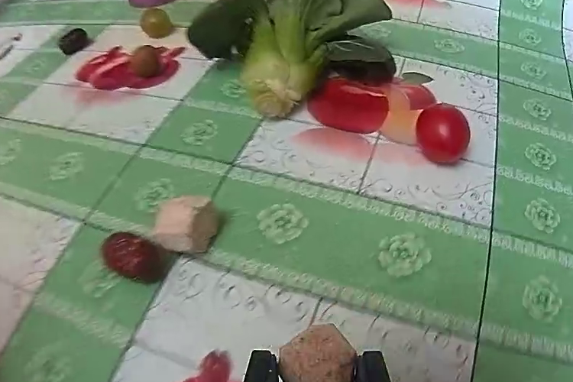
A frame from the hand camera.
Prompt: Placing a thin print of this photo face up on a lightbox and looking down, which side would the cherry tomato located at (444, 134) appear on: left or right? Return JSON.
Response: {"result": "right"}

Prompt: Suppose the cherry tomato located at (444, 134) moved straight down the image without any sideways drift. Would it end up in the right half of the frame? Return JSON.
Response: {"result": "yes"}

